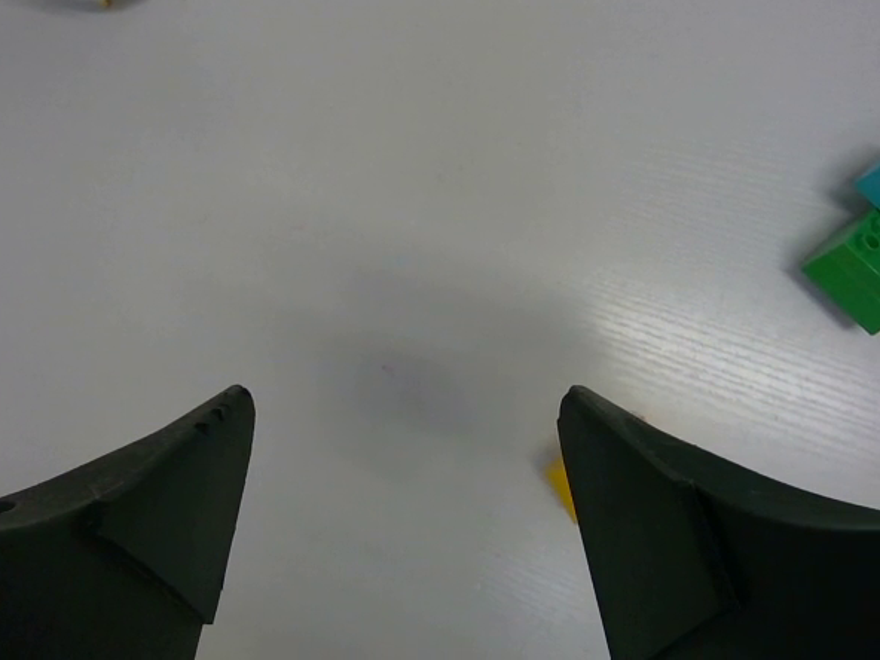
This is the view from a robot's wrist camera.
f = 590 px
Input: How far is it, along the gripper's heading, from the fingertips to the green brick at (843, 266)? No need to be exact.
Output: Looks like 12 cm.
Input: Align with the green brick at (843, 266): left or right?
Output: I'd say right.
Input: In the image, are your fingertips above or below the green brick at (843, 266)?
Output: In the image, the fingertips are below the green brick at (843, 266).
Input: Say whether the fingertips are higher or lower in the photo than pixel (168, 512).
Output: In the photo, the fingertips appear higher than pixel (168, 512).
